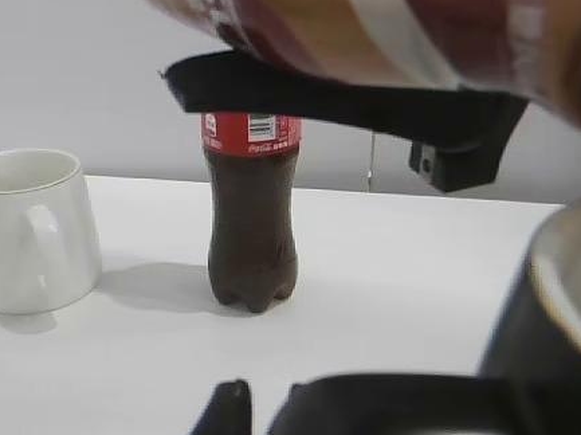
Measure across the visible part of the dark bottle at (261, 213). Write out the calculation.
Real span ≈ 4.9 cm
Edge pixels: (214, 213), (290, 213)
Span in the image = 290 - 214 = 76 px
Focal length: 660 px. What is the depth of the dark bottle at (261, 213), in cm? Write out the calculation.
Distance = focal length * real span / span in the image = 660 * 4.9 / 76 = 42.6 cm
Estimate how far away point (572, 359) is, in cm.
7.3
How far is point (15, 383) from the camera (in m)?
0.379
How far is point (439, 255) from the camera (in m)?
0.511
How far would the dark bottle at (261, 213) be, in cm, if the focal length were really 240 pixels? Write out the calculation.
Distance = focal length * real span / span in the image = 240 * 4.9 / 76 = 15.5 cm
